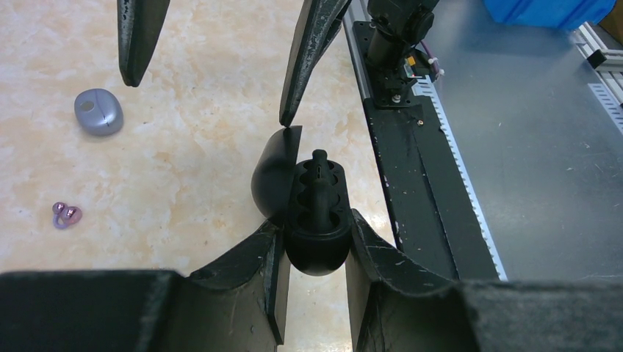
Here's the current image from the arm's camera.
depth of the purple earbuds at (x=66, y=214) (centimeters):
32.5
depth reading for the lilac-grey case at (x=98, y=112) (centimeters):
37.2
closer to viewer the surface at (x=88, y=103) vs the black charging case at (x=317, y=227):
black charging case at (x=317, y=227)
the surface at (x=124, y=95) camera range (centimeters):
42.2
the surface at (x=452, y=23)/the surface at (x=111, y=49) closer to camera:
surface at (x=111, y=49)
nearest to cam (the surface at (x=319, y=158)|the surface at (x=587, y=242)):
surface at (x=319, y=158)
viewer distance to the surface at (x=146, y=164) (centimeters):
38.1
